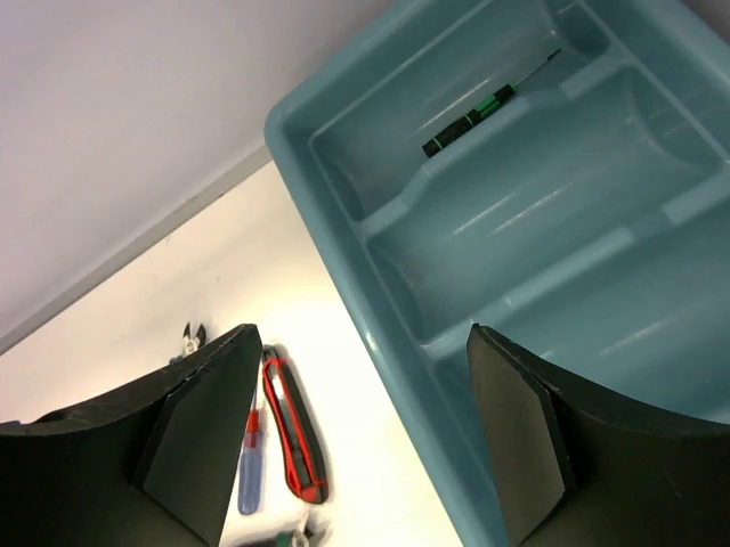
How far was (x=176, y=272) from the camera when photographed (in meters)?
0.551

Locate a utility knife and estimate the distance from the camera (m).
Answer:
[295, 439], 0.435 m

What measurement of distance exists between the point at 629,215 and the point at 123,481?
38.1 cm

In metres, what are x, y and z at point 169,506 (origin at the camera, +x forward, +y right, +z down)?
(0.083, -0.036, 0.044)

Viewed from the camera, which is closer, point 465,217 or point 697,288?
point 697,288

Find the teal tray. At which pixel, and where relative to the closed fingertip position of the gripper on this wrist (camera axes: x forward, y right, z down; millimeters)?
(342, 193), offset (274, -17, -94)

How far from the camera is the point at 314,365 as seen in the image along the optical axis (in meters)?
0.454

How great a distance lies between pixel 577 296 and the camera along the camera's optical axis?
0.333m

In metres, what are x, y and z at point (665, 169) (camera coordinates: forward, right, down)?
(0.343, 0.235, -0.079)

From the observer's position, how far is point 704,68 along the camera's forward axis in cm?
27.6

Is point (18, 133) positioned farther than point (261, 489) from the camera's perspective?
No

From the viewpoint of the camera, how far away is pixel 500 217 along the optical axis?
0.385 meters

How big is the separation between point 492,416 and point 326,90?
34.5 cm

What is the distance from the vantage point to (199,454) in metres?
0.098

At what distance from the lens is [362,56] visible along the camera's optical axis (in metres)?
0.382

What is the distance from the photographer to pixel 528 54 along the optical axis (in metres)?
0.402

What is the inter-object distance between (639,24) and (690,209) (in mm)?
131

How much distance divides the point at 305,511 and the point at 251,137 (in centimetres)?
40.0

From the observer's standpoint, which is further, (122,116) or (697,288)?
(122,116)

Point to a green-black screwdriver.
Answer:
(473, 117)
